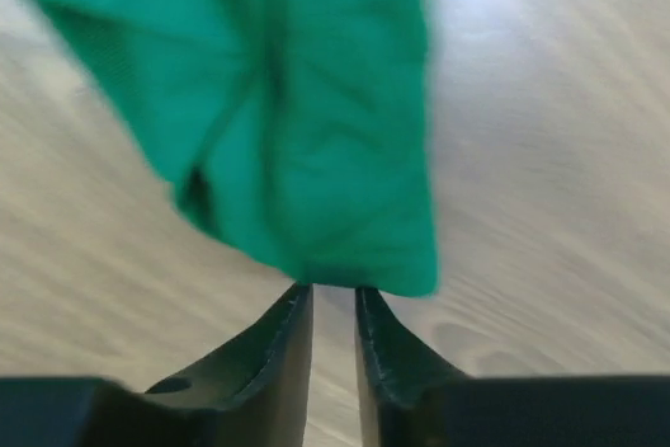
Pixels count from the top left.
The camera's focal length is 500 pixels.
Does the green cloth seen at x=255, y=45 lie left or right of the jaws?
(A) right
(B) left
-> B
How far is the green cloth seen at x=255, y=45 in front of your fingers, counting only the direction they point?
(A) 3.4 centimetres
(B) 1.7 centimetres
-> A
